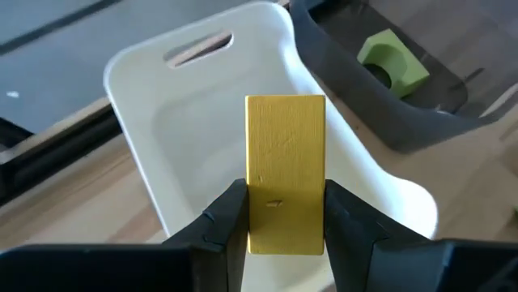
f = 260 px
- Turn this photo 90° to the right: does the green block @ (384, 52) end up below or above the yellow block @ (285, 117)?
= below
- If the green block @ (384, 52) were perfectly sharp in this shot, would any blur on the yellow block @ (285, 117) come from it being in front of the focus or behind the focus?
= in front of the focus
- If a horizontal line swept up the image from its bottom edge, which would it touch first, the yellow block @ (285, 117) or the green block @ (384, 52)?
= the yellow block
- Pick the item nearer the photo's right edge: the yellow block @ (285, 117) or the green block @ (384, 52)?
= the green block
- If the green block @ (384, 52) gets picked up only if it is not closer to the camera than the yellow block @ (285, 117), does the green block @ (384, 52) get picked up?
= yes
